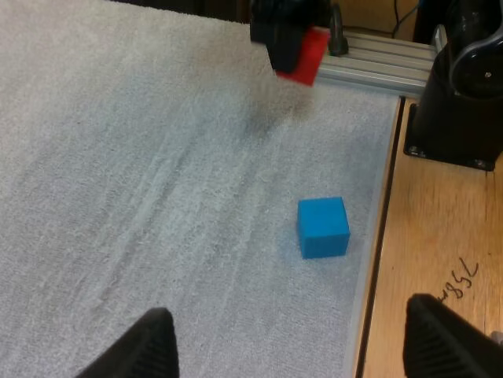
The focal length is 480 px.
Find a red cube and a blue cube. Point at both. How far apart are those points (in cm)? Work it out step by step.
Red cube: pixel (302, 55), depth ≈ 42.9 cm
Blue cube: pixel (322, 227), depth ≈ 42.2 cm
Offset in the image plane ≈ 15.4 cm
Depth offset = 42.9 - 42.2 = 0.7 cm
Total distance = √(offset in the image plane² + depth offset²) = √(15.4² + 0.7²) = 15.4 cm
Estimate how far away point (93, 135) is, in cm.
54.4
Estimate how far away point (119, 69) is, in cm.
60.3
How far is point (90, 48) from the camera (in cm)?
62.4
